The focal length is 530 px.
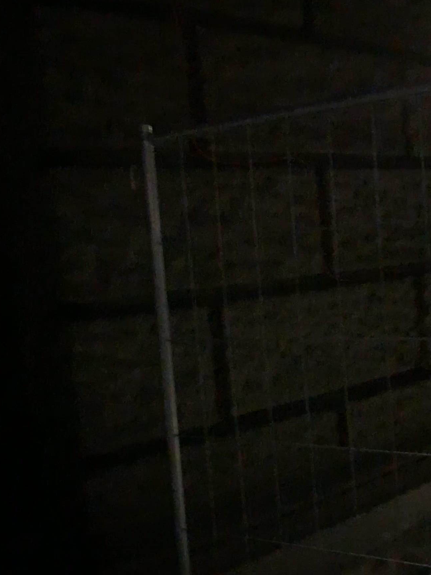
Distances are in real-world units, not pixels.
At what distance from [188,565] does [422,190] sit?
6.52ft

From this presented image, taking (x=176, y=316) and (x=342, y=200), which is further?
(x=342, y=200)

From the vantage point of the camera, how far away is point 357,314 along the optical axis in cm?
237

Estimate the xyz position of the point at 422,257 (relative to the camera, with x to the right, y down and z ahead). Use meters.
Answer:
(1.03, -0.15, 2.65)

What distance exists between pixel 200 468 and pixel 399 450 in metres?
1.10

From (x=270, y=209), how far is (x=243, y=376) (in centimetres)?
66

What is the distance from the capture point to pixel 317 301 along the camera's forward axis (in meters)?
2.25

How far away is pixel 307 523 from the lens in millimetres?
2203

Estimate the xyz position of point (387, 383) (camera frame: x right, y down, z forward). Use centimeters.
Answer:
(82, 46, 253)

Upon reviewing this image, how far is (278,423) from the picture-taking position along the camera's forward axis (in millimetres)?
2160

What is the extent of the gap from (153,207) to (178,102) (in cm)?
56

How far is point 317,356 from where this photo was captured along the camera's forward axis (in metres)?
2.25

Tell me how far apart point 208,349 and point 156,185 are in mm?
633

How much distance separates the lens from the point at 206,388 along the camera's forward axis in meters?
2.01

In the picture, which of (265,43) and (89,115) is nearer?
(89,115)

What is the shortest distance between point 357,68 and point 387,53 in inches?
9.3

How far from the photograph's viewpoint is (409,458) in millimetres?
2567

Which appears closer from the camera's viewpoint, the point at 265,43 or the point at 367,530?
the point at 265,43

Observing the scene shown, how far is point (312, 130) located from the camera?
2236 mm

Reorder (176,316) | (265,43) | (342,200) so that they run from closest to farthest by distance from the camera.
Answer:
(176,316) → (265,43) → (342,200)

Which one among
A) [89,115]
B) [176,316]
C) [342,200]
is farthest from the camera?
[342,200]

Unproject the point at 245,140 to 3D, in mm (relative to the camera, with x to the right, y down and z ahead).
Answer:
(118, -574, 2069)

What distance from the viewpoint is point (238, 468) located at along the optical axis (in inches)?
81.2
